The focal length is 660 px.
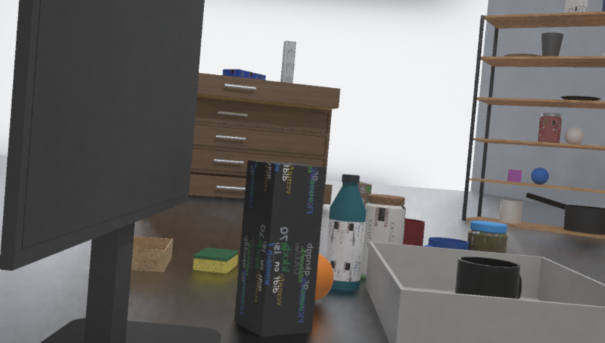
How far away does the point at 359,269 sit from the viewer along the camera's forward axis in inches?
42.85

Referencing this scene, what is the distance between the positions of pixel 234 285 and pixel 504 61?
1.973 meters

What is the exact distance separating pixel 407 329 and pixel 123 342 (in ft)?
1.007

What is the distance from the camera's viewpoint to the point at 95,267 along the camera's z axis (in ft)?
2.015

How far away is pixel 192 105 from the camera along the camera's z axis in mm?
873

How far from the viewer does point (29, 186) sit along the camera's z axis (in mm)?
382

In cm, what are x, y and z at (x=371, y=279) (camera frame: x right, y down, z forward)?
(11.0, 17.1, 105.2)

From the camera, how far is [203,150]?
2.736m

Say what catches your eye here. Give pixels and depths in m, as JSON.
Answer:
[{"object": "bottle", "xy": [346, 235], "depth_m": 1.072}, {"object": "box", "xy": [280, 248], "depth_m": 0.771}, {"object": "sponge", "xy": [215, 260], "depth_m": 1.127}]

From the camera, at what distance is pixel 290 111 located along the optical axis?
9.233 ft

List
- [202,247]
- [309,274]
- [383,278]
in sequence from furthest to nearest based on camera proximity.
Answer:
1. [202,247]
2. [383,278]
3. [309,274]

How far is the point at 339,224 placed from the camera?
1.075m

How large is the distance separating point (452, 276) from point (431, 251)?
0.057 metres

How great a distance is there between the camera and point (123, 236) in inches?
24.82

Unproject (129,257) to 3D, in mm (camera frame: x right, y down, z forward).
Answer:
(-173, 86, 658)

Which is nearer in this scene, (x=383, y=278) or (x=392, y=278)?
(x=392, y=278)

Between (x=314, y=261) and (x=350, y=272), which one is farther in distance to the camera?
(x=350, y=272)

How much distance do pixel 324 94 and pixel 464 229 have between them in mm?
791
